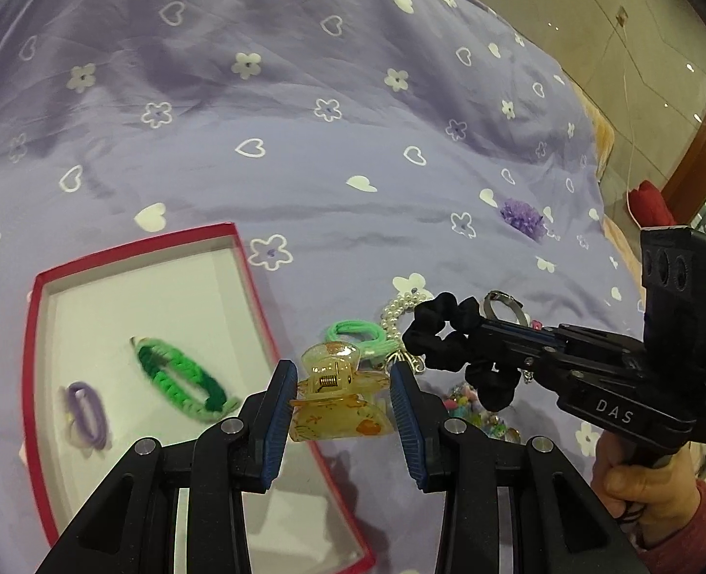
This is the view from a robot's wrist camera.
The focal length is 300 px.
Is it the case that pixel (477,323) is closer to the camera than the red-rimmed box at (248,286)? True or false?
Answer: True.
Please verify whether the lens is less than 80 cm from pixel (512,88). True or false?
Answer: True.
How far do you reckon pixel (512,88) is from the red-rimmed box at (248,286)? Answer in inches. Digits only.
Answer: 24.7
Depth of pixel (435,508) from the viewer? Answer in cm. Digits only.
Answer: 16.7
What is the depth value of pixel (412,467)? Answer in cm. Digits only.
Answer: 7.4
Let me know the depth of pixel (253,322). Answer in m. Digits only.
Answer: 0.228
